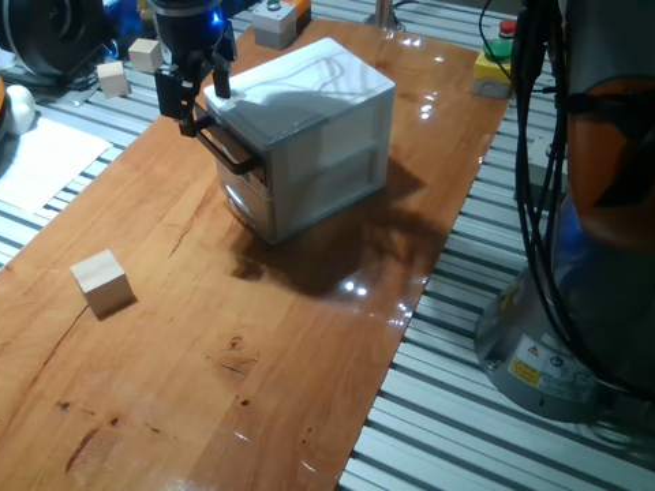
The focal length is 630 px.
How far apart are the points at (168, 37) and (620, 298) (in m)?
0.56
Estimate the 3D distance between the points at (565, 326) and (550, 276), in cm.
5.7
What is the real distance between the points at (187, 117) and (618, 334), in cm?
54.7
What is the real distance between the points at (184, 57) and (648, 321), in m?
0.58
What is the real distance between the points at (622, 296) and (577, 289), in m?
0.04
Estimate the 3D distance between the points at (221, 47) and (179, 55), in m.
0.12
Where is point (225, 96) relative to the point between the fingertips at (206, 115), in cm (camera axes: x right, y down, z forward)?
2.3, -3.0, 2.2
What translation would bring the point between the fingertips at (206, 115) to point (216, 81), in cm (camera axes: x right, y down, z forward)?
1.2, -4.8, 1.0
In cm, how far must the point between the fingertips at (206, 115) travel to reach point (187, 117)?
5.9
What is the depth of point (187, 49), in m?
0.72
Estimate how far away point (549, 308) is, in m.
0.68
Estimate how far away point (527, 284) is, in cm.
71.0
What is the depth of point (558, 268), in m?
0.68
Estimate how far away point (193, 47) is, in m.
0.72
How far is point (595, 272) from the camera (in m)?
0.66
